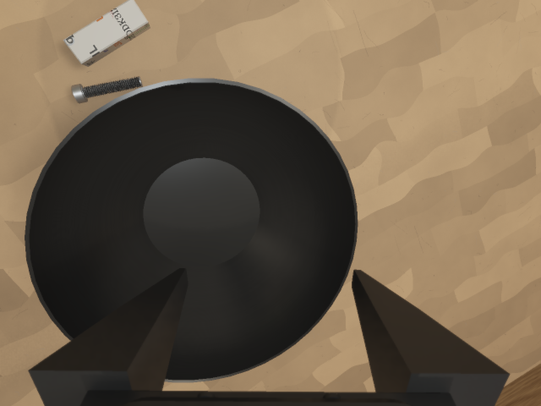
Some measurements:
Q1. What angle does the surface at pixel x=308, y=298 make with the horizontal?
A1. 66°

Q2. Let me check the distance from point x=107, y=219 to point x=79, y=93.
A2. 8.9cm

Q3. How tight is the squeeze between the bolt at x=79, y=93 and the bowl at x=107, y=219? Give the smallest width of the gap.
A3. 3.7cm

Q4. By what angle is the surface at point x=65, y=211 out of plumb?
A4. 30°

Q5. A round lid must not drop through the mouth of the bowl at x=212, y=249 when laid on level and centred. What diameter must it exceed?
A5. 20.3cm

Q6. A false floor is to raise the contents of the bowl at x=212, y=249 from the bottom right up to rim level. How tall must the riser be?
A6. 7.1cm

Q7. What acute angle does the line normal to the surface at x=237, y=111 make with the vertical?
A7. 54°

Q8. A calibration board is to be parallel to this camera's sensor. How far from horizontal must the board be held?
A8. 22°

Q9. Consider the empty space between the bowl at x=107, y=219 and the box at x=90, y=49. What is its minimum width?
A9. 5.1cm

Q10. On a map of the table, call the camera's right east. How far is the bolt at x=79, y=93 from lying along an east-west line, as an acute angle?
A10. 12°

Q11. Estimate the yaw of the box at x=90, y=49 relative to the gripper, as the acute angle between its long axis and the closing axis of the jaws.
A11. 32°

